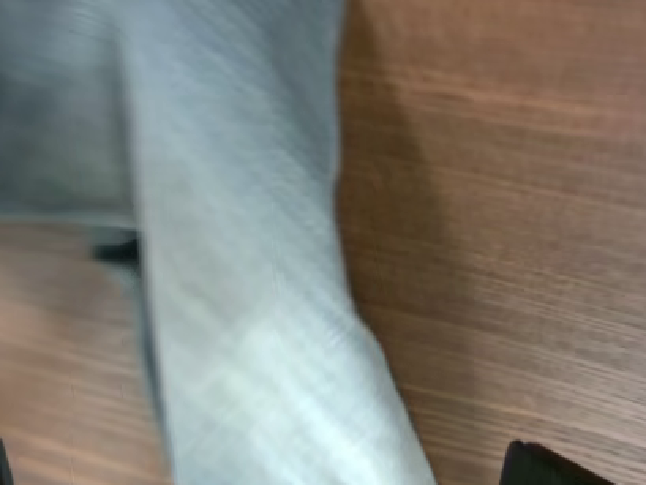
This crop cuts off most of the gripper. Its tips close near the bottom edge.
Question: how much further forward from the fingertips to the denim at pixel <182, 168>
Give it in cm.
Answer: 10.8 centimeters

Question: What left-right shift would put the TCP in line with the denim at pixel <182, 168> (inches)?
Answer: 1.2 inches to the left

